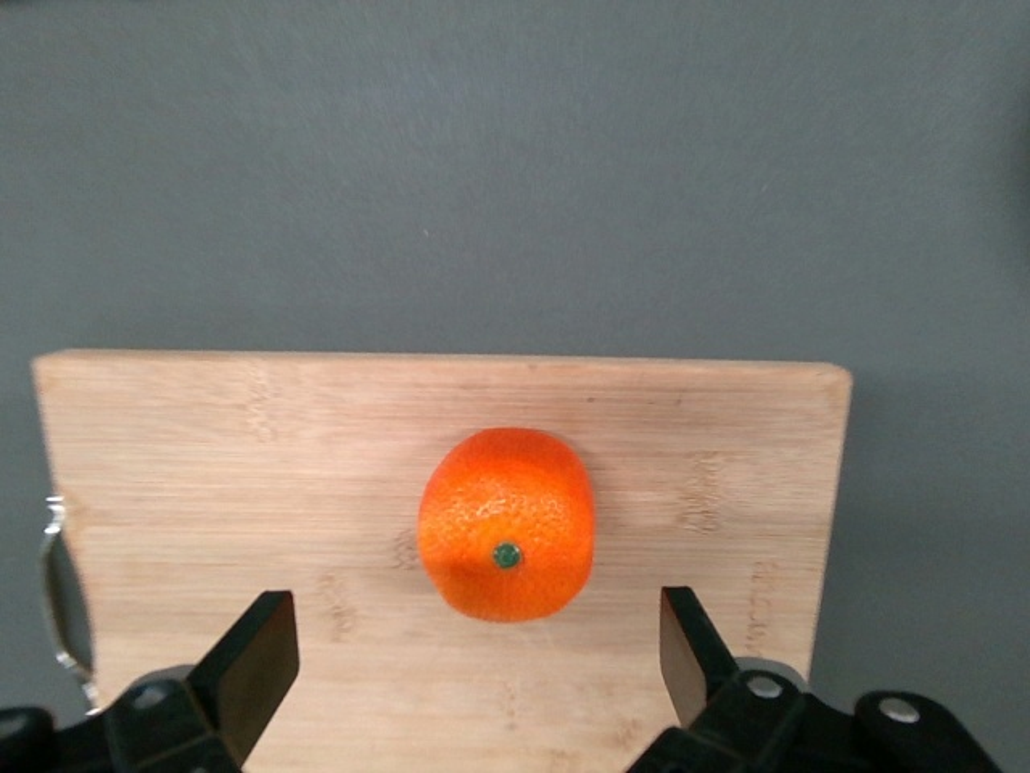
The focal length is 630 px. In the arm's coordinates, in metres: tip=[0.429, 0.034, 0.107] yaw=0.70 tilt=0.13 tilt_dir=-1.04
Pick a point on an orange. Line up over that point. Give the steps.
Orange: pixel (504, 525)
Where the gripper would land: (491, 550)
Offset right in the picture ≈ 0.004 m
Offset up in the picture ≈ 0.008 m
Picture right, in the arm's axes = (cos(yaw), sin(yaw)) = (cos(0.70), sin(0.70)) = (0.765, 0.644)
Picture up, in the arm's axes = (-sin(yaw), cos(yaw)) = (-0.644, 0.765)
Move = offset right · picture right + offset up · picture up = 0.004 · (0.765, 0.644) + 0.008 · (-0.644, 0.765) = (-0.002, 0.009) m
Goal = tip + move = (0.429, 0.034) + (-0.002, 0.009) = (0.427, 0.043) m
Length of the move = √((-0.002)² + 0.009²) = 0.009 m
Lined up to begin with (within 0.02 m)? 0.009 < 0.02, so yes
